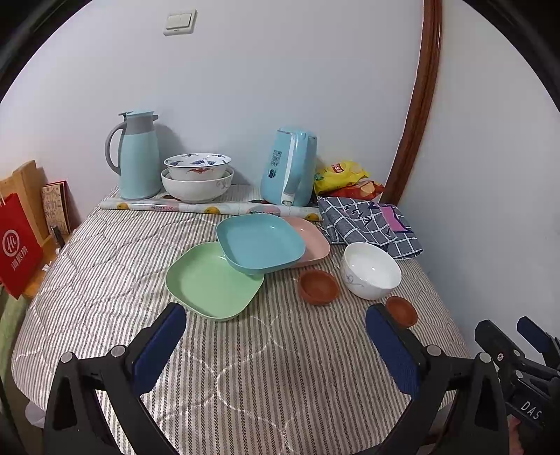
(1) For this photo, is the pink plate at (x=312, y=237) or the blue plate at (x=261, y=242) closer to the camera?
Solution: The blue plate.
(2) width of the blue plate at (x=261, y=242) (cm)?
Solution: 13.8 centimeters.
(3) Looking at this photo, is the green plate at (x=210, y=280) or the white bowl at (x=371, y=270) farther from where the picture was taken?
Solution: The white bowl.
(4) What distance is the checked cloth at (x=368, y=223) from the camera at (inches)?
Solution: 20.2 inches.
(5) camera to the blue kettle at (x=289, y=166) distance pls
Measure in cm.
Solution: 48.9 centimeters.
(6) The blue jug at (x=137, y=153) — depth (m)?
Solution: 0.426 meters.
